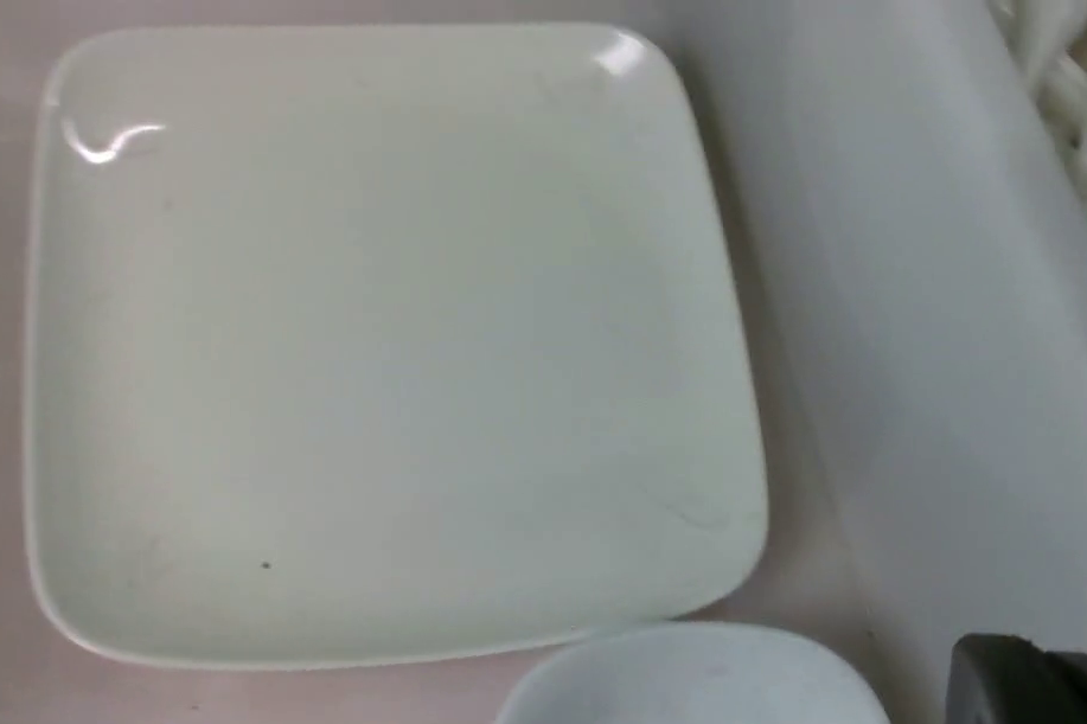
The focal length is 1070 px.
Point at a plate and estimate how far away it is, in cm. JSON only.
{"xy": [394, 428], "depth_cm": 36.9}
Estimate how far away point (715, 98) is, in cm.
42.3
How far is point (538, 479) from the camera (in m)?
0.370
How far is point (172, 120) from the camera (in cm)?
39.1
